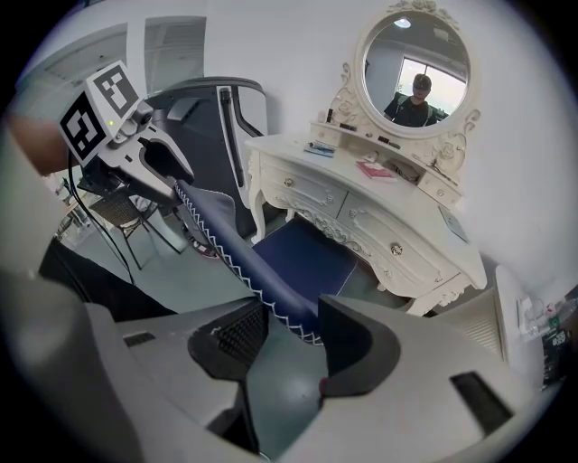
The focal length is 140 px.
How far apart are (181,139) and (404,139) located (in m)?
0.957

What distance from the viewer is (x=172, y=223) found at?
1.095m

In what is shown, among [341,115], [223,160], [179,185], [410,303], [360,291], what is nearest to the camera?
[179,185]

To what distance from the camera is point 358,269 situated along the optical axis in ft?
3.305

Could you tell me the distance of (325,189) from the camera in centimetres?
41.0

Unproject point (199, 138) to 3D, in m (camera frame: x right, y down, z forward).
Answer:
(-0.424, -0.418, 0.481)

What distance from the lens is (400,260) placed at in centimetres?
32.2

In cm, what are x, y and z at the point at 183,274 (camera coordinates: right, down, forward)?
(-78.7, 31.8, 81.2)

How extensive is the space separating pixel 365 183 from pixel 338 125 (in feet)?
1.427

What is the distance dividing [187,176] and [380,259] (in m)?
0.513

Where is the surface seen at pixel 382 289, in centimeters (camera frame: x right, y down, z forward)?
(68.1, 44.8, 87.6)

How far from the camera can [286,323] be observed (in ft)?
0.270

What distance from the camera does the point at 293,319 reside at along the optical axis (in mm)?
82

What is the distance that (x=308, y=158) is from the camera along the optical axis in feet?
1.309

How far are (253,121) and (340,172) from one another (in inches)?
24.73

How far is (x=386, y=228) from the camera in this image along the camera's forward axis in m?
0.325

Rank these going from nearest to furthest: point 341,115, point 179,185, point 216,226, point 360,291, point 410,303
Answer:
1. point 216,226
2. point 179,185
3. point 410,303
4. point 341,115
5. point 360,291

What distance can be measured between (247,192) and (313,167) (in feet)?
1.952

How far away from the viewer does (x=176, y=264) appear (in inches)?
33.33

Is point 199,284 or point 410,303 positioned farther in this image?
point 199,284

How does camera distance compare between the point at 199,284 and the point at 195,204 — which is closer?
the point at 195,204

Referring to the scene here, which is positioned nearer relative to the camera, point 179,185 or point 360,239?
point 179,185

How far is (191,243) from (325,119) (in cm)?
115.3
